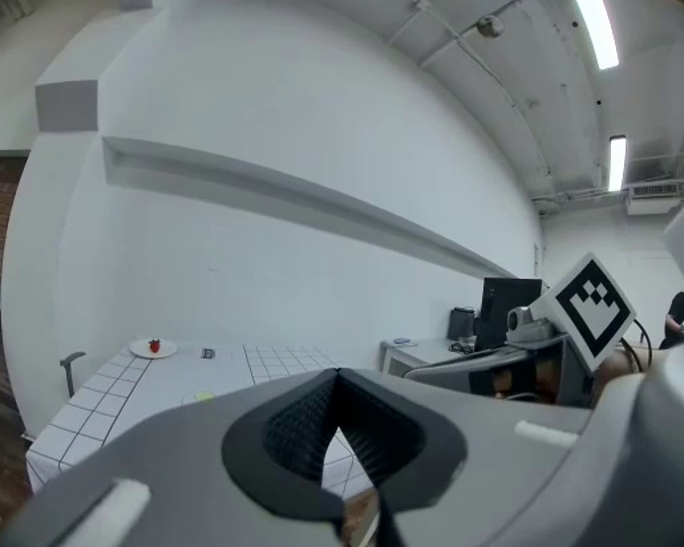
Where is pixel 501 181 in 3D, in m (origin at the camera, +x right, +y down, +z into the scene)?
(1.933, -1.126, 1.934)

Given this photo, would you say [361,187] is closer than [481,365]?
No

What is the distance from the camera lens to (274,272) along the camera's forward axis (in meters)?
0.883

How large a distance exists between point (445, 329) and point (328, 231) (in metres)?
1.249

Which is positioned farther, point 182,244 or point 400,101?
point 400,101

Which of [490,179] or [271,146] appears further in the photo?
[490,179]

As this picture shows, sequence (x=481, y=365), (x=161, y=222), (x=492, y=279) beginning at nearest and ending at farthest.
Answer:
(x=481, y=365)
(x=161, y=222)
(x=492, y=279)

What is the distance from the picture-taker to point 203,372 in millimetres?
467

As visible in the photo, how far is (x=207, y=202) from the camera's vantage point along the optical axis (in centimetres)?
73.9

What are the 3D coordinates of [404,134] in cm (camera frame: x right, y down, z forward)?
(39.4, -87.9, 109.2)

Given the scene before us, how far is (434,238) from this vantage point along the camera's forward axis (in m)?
1.309

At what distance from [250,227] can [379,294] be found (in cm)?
78.0

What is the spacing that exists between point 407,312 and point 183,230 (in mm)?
1312

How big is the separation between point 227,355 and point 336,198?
821 mm

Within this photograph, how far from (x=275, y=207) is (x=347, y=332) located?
2.422ft

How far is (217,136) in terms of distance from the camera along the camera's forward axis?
0.609m

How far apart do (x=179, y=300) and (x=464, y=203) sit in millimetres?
1911

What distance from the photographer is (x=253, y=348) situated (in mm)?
739

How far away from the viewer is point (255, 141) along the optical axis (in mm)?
684

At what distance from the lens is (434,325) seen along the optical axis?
143.8cm

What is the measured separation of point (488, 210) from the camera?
5.410ft

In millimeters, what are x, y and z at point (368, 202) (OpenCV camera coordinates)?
(130, -348, 944)

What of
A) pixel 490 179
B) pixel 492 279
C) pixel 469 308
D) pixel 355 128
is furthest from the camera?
pixel 490 179
